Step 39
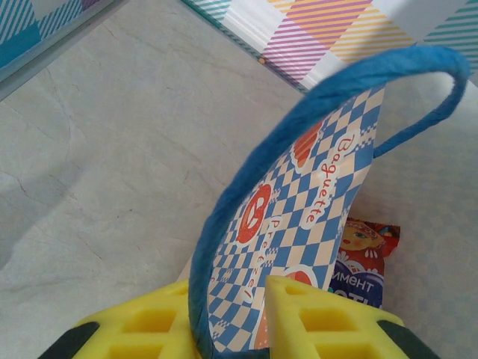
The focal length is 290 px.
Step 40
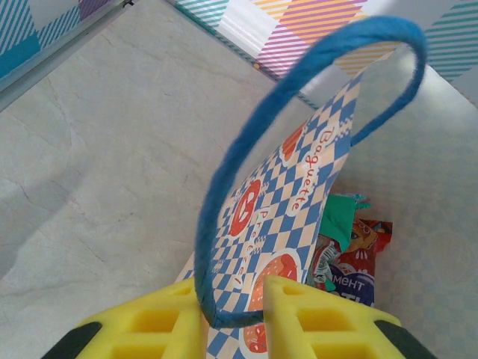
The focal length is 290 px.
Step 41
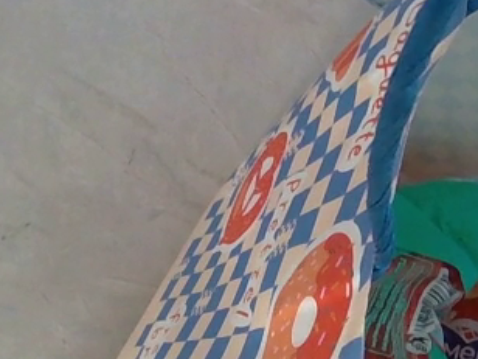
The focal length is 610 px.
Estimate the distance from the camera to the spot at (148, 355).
10.2 inches
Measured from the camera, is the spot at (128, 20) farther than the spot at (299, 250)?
yes
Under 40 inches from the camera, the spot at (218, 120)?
yes
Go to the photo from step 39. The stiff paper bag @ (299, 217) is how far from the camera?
6.0 inches
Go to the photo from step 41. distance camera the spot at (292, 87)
19.1 inches
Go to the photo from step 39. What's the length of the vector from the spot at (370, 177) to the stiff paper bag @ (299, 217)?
6.8 inches
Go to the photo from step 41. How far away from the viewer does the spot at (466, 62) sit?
11.3 inches
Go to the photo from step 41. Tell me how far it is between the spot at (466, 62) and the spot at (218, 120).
7.7 inches
